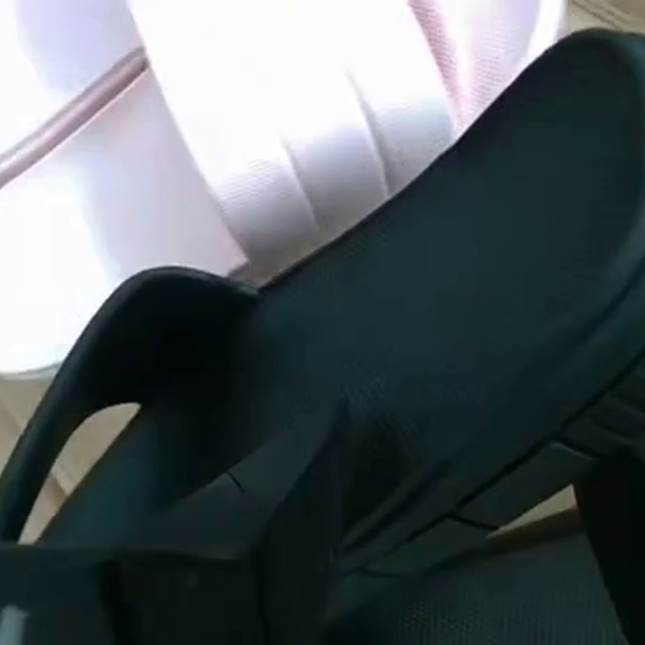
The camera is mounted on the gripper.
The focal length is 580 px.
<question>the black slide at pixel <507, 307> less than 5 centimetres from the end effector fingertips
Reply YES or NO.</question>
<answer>YES.</answer>
